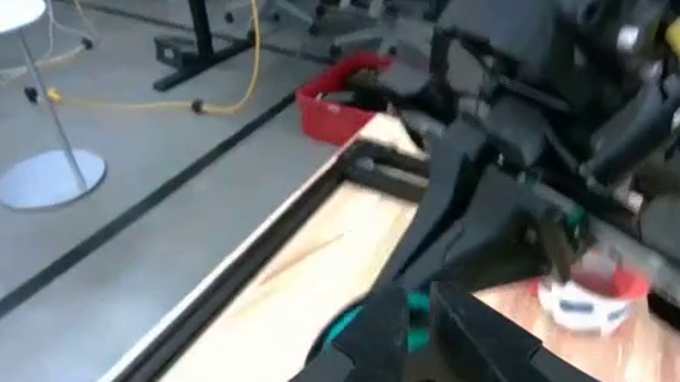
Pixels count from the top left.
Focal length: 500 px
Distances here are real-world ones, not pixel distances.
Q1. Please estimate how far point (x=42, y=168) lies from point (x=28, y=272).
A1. Approximately 61.1 cm

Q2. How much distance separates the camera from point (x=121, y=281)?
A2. Approximately 159.3 cm

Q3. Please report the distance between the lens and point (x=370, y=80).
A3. Approximately 239.3 cm

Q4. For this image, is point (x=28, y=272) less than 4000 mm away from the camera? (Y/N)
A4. Y

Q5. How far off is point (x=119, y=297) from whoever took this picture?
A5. Approximately 153.9 cm

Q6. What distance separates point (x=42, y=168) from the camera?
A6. Approximately 208.3 cm

